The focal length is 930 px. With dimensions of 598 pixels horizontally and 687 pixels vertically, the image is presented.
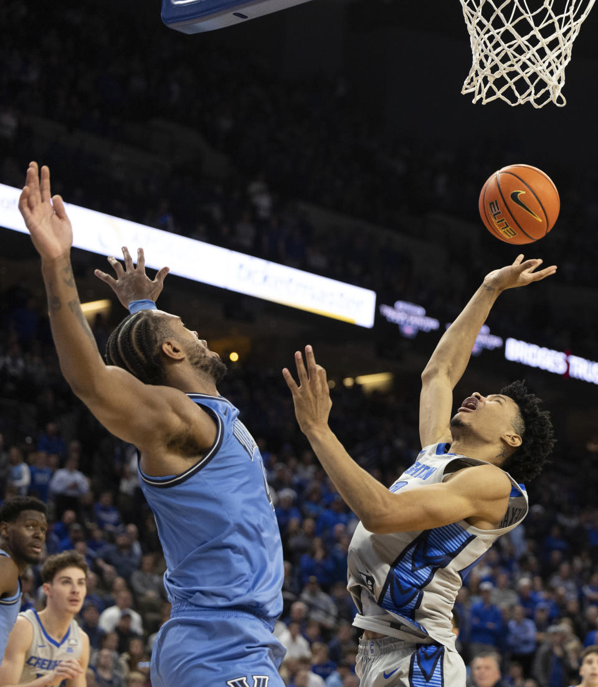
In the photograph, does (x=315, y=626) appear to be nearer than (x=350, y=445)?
Yes

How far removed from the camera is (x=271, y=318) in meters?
17.9

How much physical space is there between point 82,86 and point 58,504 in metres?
8.04

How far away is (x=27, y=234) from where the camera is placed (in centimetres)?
1218

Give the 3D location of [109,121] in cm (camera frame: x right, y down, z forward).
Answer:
(-309, -362, 1521)

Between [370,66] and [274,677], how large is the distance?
71.5ft

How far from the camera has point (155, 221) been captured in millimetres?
13648

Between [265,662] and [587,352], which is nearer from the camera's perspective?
[265,662]

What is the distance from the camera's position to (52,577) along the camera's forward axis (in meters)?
4.68

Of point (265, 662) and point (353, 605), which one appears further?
point (353, 605)

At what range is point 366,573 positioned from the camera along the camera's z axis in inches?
125

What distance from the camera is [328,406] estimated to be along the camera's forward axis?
2.74m

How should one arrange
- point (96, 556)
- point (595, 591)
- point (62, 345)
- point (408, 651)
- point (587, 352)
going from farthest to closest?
point (587, 352) → point (595, 591) → point (96, 556) → point (408, 651) → point (62, 345)

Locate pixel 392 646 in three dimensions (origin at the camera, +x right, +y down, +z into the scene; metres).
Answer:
(0.32, 1.04, 3.19)

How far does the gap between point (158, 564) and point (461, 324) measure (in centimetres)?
652

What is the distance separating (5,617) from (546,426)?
2.38 metres

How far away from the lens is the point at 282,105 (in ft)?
63.6

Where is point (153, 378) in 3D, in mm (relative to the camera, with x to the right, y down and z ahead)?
(-429, 104, 2746)

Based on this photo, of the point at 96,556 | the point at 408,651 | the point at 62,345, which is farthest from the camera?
the point at 96,556

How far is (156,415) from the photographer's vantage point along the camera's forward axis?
2473mm

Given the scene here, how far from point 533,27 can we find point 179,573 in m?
3.31

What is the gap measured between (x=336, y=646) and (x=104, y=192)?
7213mm

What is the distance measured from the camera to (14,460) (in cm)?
982
